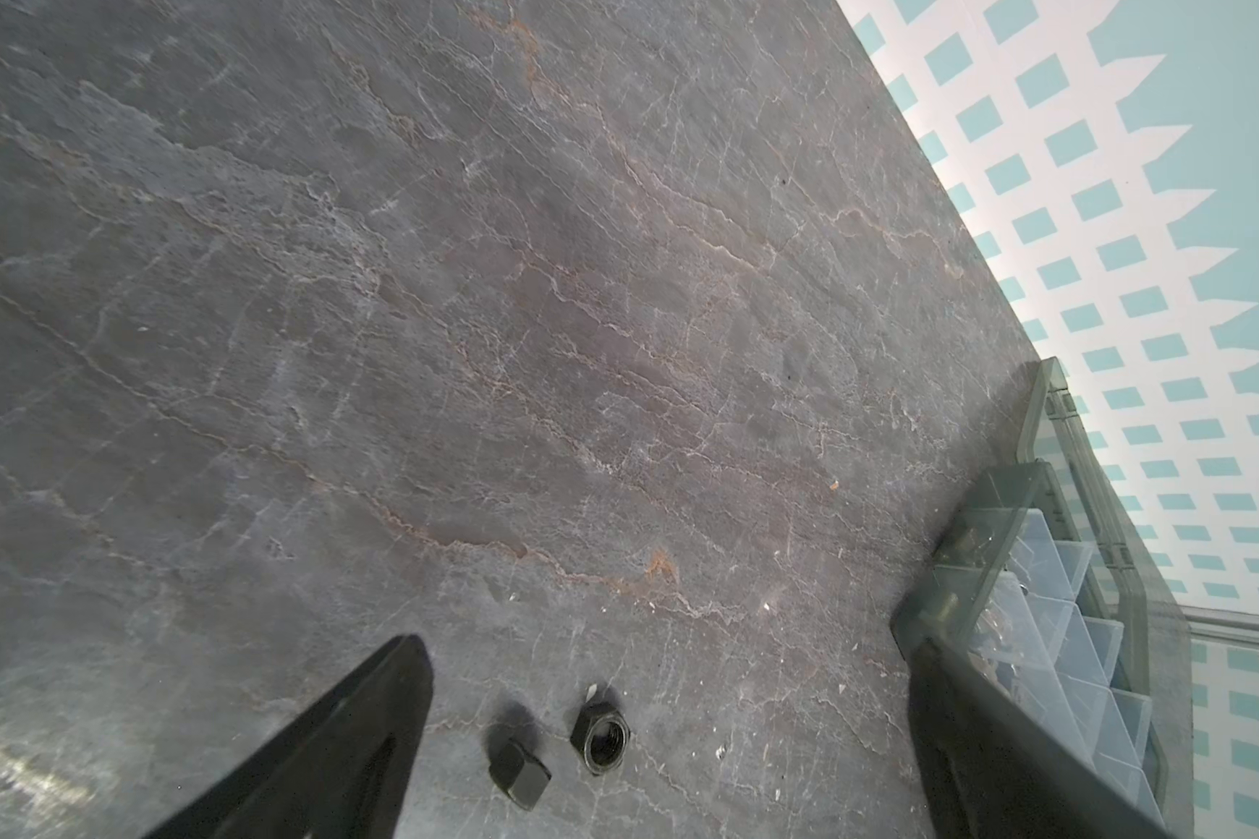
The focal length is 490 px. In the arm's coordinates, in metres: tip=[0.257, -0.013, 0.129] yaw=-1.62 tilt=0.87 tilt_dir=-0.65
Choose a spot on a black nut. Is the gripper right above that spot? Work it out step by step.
Black nut: at (603, 732)
Where the gripper would land: (487, 587)
Gap right in the picture ≈ 0.051 m
Gap up in the picture ≈ -0.059 m
Picture right, in the arm's axes = (cos(yaw), sin(yaw)) = (cos(-1.62), sin(-1.62)) = (-0.049, -0.999)
Picture up, in the arm's axes = (-sin(yaw), cos(yaw)) = (0.999, -0.049)
Move = gap right × picture right + gap up × picture up = 0.051 × (-0.049, -0.999) + (-0.059) × (0.999, -0.049) = (-0.061, -0.048) m
Goal = tip + move = (0.257, -0.013) + (-0.061, -0.048) = (0.196, -0.061) m
Length of the move = √((-0.061)² + (-0.048)²) = 0.078 m
Lined up (within 0.02 m)? 0.078 ≥ 0.02, so no
